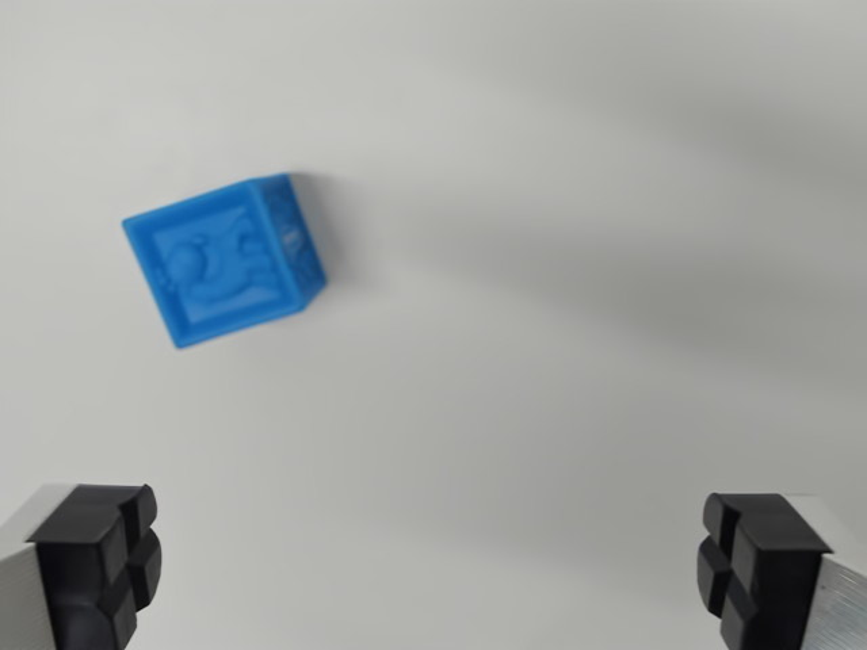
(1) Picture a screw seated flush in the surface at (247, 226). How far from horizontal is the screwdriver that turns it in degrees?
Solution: 81°
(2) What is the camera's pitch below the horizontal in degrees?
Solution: 77°
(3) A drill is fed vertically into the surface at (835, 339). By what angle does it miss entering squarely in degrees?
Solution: 0°
